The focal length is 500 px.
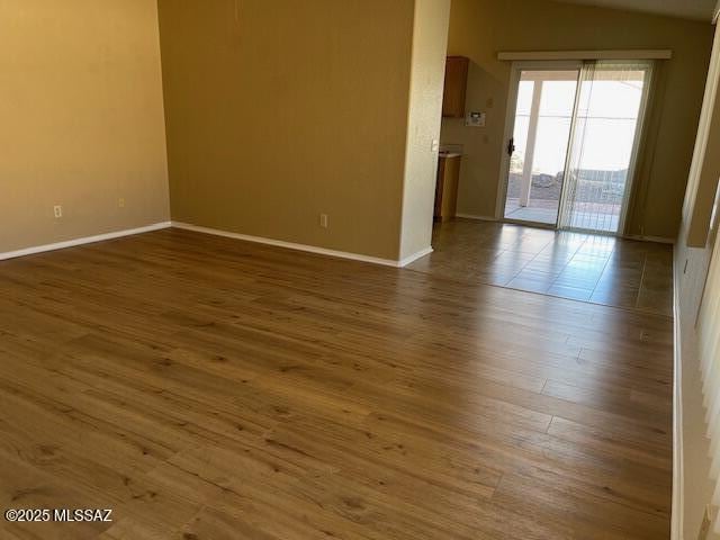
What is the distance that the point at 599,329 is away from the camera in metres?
3.58

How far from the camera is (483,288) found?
14.3 feet

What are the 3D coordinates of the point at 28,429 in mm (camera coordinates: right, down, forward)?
(-1427, 686, 2160)

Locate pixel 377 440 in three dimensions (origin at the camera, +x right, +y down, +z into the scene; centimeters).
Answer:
(8, 75, 220)

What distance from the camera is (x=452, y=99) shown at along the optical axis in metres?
7.42

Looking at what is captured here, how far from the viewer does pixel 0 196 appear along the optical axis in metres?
4.54

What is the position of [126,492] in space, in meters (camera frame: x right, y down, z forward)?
(-0.85, 0.81, 1.83)

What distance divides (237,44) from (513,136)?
412 centimetres

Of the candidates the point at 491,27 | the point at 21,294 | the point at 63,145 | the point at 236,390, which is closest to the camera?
the point at 236,390

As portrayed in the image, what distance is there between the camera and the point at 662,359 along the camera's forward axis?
314 centimetres

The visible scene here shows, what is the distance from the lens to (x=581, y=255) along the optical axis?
5.67 m

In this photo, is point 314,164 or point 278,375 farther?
point 314,164

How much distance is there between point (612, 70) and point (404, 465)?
6.41 metres

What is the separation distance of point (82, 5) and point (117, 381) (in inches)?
163

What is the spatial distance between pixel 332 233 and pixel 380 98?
56.4 inches

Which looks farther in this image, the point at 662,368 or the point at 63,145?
the point at 63,145

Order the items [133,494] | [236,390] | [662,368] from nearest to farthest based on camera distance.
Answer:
[133,494] < [236,390] < [662,368]

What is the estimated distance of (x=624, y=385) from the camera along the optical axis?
2789mm

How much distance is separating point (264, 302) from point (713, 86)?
164 inches

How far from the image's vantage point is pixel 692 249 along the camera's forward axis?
3441 mm

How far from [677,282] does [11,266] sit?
5.97m

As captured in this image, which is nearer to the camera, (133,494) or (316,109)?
(133,494)

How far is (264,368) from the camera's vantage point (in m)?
2.80
